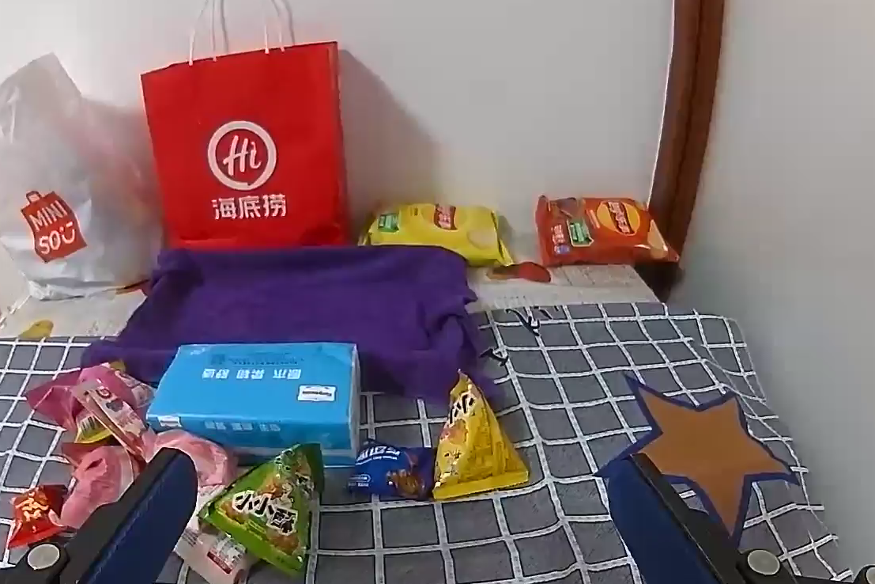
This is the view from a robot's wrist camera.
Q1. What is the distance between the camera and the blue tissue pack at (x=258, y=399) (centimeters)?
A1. 33.3 cm

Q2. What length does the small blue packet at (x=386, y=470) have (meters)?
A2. 0.056 m

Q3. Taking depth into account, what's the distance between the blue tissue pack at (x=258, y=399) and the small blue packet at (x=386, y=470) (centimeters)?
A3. 10.3 cm

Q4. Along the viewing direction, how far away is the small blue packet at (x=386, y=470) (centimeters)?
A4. 33.2 cm

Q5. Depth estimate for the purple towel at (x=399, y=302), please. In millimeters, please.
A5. 528 mm

